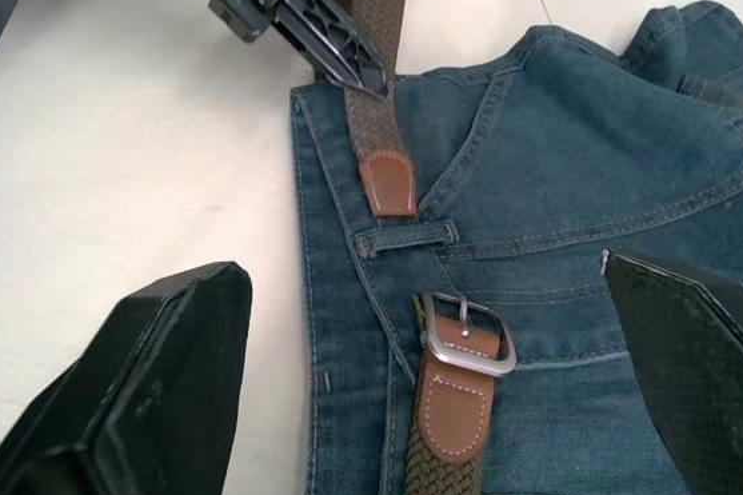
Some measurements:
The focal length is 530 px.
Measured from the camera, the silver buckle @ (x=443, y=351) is 22.3 centimeters away.
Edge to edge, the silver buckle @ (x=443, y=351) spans 4.1 centimeters.
